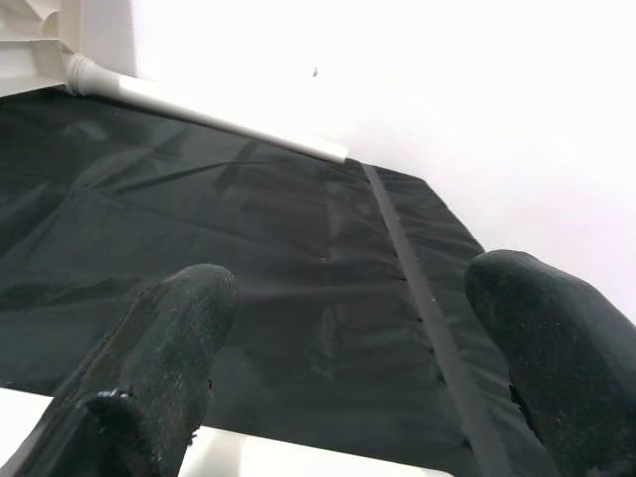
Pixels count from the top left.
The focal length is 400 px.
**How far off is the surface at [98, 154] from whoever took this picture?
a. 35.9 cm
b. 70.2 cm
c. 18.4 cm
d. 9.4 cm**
a

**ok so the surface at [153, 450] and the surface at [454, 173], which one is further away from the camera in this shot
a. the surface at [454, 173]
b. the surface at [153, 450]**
a

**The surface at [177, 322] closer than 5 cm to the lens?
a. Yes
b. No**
b

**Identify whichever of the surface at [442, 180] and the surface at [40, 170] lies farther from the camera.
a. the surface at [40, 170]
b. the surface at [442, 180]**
b

